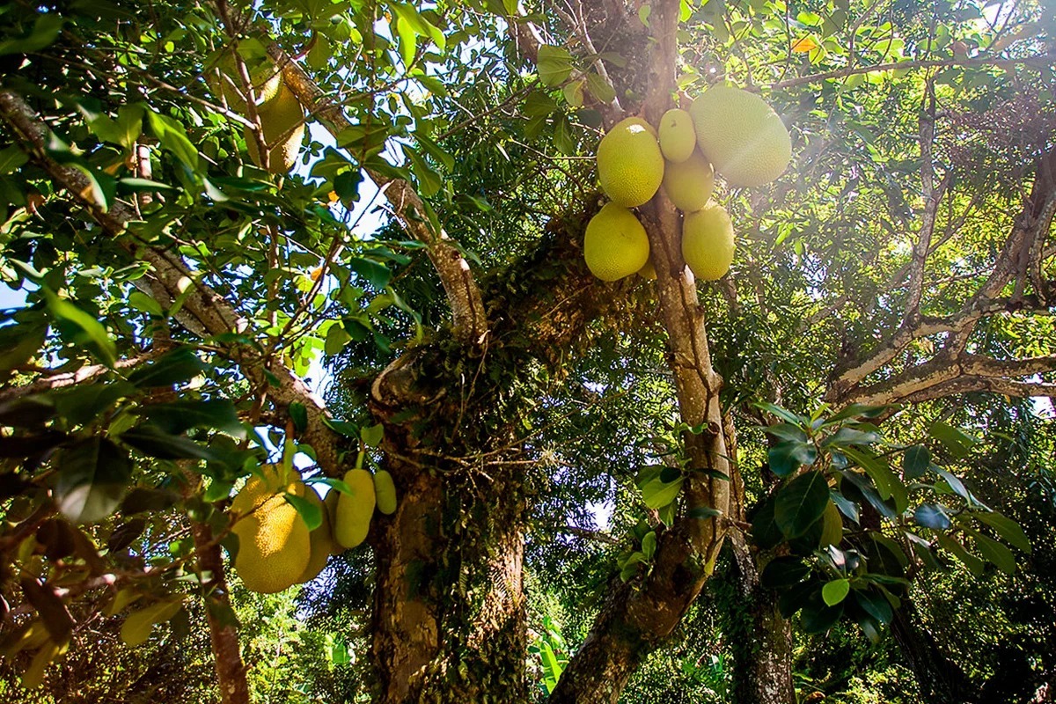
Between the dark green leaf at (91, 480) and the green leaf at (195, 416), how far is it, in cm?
15.7
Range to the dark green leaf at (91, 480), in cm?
111.0
